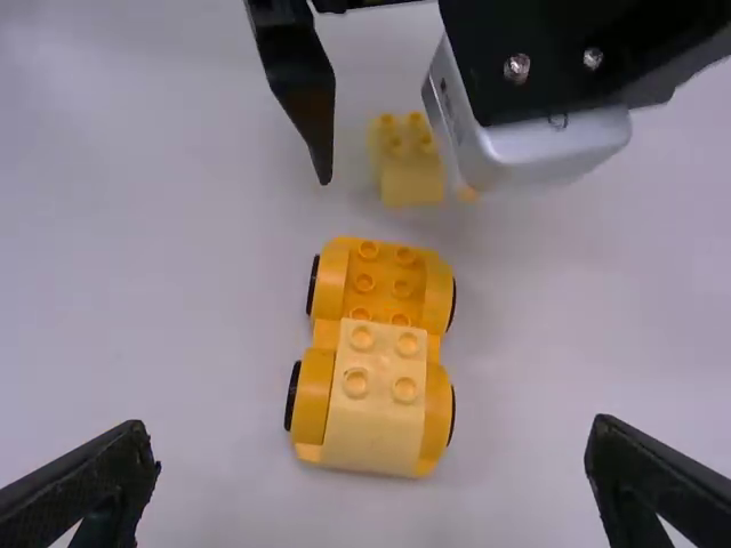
> Fingertips to the pale yellow block @ column 380, row 394: how far? (in cm)
5.5 cm in a straight line.
> Within 1.8 cm, is the end effector aimed at the small yellow block @ column 409, row 177? Write 1 for yes and 0 for no.
0
> depth of the small yellow block @ column 409, row 177
(in cm)
The camera is 22.8 cm from the small yellow block @ column 409, row 177.
